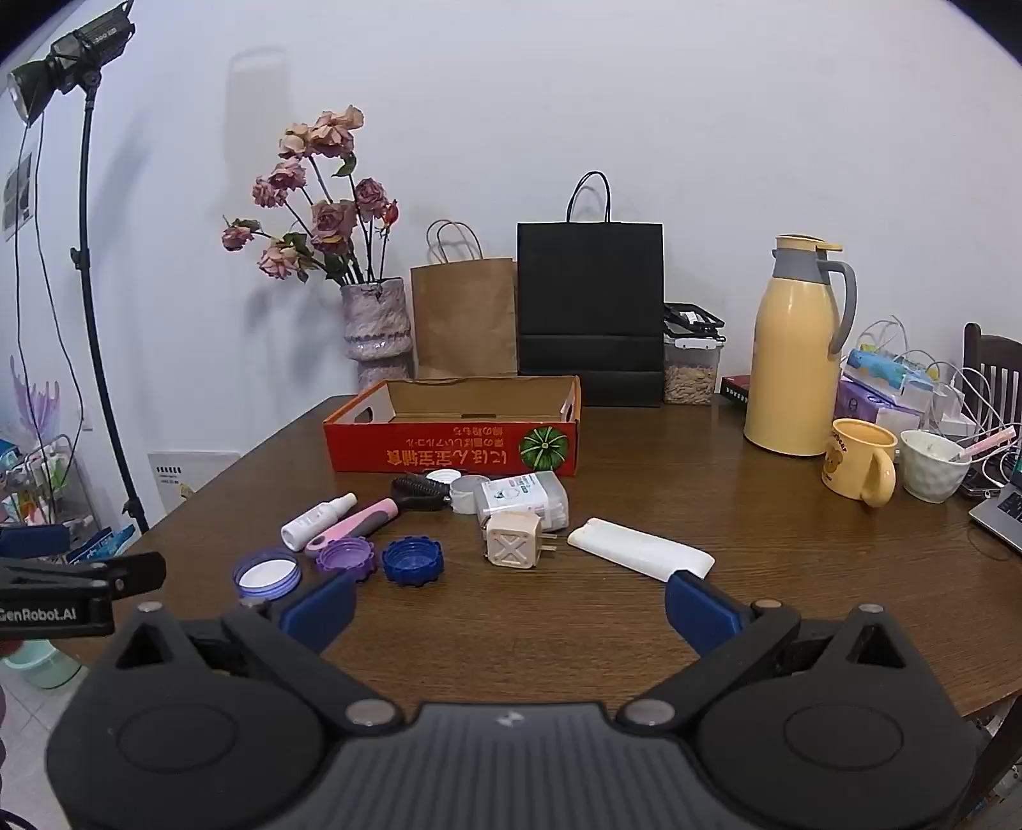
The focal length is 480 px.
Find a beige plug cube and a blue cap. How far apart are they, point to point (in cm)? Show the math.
Beige plug cube: at (513, 540), depth ~ 39.9 cm
Blue cap: at (414, 559), depth ~ 40.3 cm
Offset in the image plane ~ 8.9 cm
Depth offset = 40.3 - 39.9 = 0.4 cm
Distance = sqrt(offset in the image plane**2 + depth offset**2) = sqrt(8.9**2 + 0.4**2) = 8.9 cm
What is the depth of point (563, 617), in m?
0.35
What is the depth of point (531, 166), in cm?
77.8
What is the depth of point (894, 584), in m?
0.33
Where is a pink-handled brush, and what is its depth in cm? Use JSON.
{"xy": [358, 521], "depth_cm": 45.4}
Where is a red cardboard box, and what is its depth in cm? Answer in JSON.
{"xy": [448, 447], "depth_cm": 57.4}
